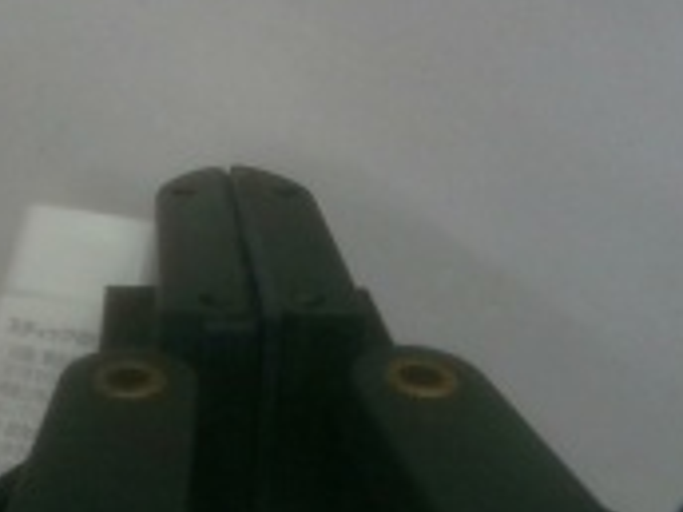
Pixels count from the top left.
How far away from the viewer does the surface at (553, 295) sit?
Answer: 5.0 in
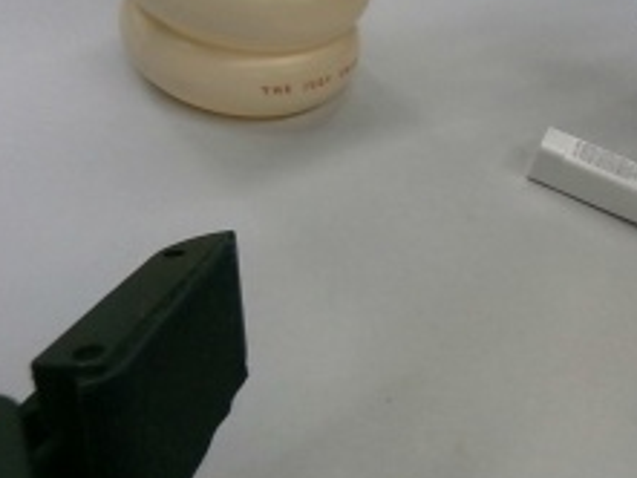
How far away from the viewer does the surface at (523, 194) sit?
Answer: 10.6 in
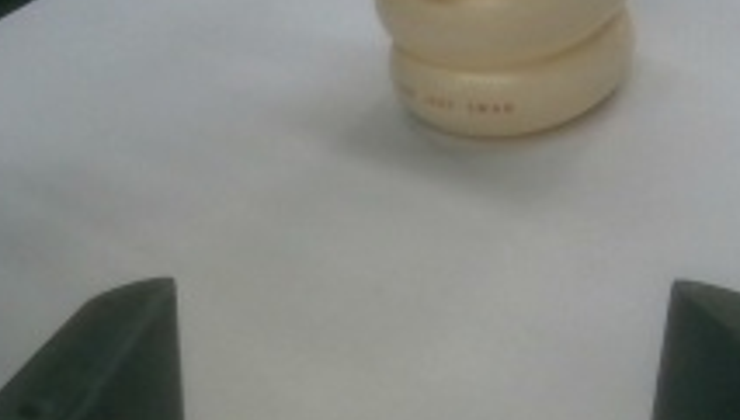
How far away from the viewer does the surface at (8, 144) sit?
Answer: 15.8 in
